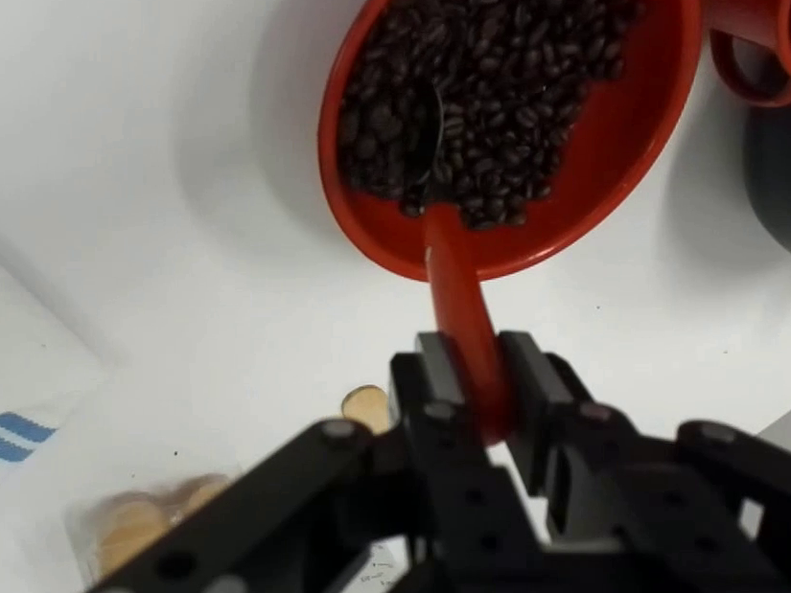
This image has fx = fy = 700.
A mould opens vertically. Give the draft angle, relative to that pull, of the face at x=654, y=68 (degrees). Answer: 15
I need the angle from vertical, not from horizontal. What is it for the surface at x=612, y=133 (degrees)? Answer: 26
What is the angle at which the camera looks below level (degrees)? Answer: 46
